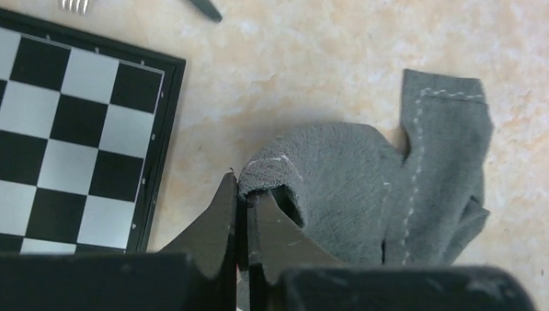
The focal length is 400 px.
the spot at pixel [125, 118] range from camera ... 12 inches.
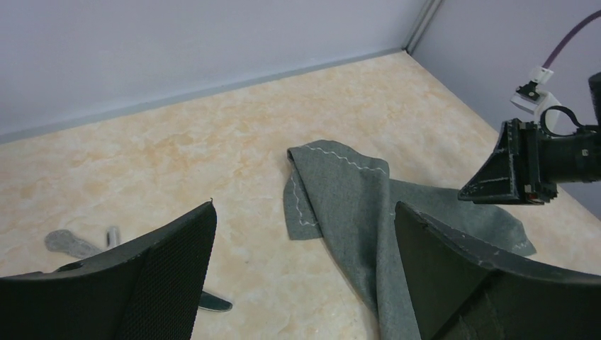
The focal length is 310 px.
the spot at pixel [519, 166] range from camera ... 15 inches.
